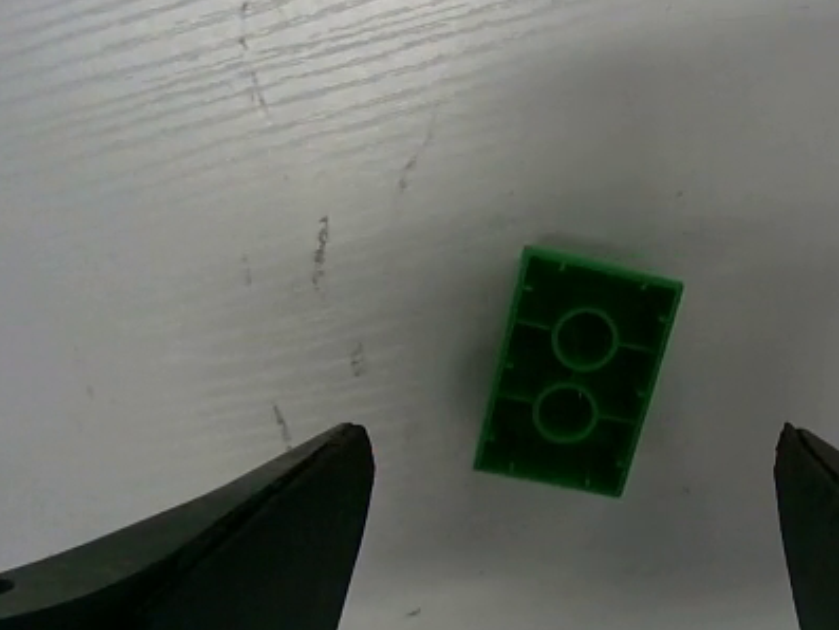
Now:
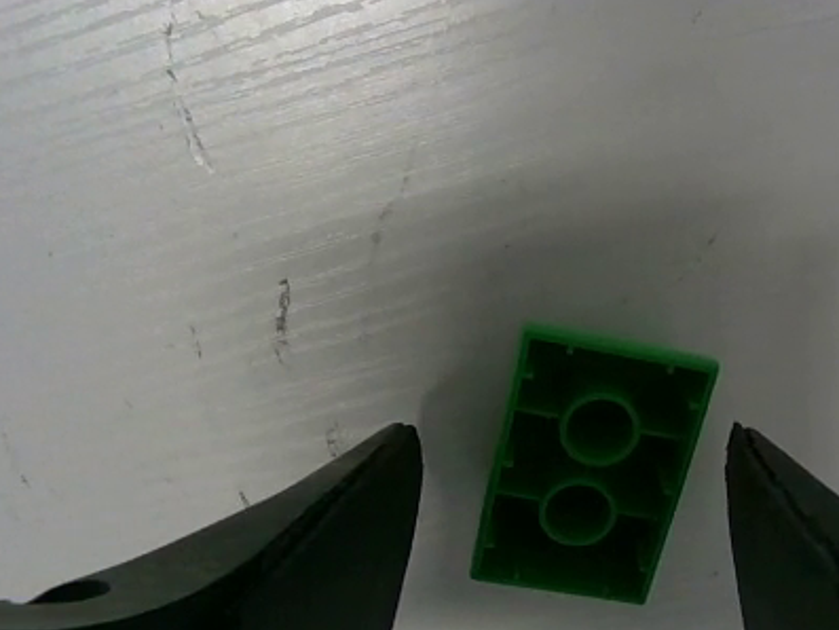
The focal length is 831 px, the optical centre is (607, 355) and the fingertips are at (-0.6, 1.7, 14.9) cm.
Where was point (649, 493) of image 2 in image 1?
[625, 400]
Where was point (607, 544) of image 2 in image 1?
[589, 442]
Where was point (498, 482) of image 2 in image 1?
[500, 383]
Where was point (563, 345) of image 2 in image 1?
[556, 262]
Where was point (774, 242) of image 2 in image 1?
[733, 195]
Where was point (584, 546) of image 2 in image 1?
[569, 443]
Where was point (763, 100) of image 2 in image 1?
[723, 78]
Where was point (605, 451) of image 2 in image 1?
[589, 358]
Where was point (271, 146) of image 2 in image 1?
[320, 104]
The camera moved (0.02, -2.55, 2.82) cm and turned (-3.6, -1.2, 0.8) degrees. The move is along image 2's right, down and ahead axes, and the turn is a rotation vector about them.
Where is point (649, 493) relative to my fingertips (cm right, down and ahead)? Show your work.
In image 1: (625, 400)
Lens distortion: small
Corrected for the turn = (625, 400) rotated by (3.6, 1.2, -0.8) degrees = (643, 347)
Shift in y = 347 - 493 = -146 px
Pixels from centre = 347 - 355 = -8 px
Depth = (focal length * move down - pixels from centre * move ahead) / shift = (831 * (-2.55) - (-8) * 2.82) / (-146) = (-2119.05 - (-22.56)) / (-146) = -2096.49 / (-146) = 14.4 cm
Right of the camera = (x - centre x) * depth / focal length = (649 - 607) * 14.4 / 831 = 0.7 cm
Down from the camera = (y - centre y) * depth / focal length = (493 - 355) * 14.4 / 831 = 2.4 cm
From the fingertips = (right, down, depth) - fingertips = (0.7, 2.4, 14.4) - (-0.6, 1.7, 14.9) = (1.3, 0.7, -0.5) cm
If I closed now, would that point be between the fingertips? yes
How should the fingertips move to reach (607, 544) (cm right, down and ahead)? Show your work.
In image 1: (589, 442)
Lens distortion: small
Corrected for the turn = (589, 442) rotated by (3.6, 1.2, -0.8) degrees = (607, 390)
Shift in y = 390 - 544 = -154 px
Pixels from centre = 390 - 355 = 35 px
Depth = (focal length * move down - pixels from centre * move ahead) / shift = (831 * (-2.55) - 35 * 2.82) / (-154) = (-2119.05 - 98.7) / (-154) = -2217.75 / (-154) = 14.4 cm
Right of the camera = (x - centre x) * depth / focal length = (607 - 607) * 14.4 / 831 = 0.0 cm
Down from the camera = (y - centre y) * depth / focal length = (544 - 355) * 14.4 / 831 = 3.3 cm
From the fingertips = (right, down, depth) - fingertips = (0.0, 3.3, 14.4) - (-0.6, 1.7, 14.9) = (0.6, 1.6, -0.5) cm
If I closed now, would that point be between the fingertips? yes
